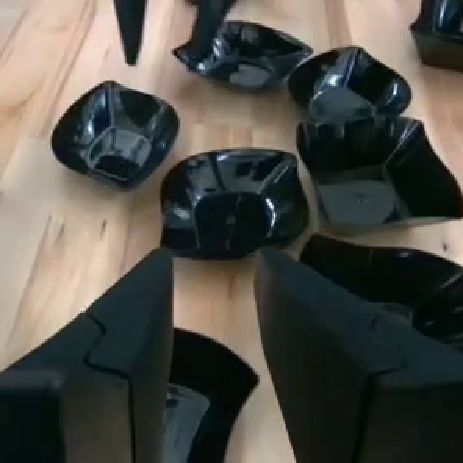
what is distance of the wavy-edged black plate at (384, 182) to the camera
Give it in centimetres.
around 34.2 cm
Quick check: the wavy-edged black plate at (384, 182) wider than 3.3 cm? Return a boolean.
true
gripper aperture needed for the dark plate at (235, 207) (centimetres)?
around 9.1 cm
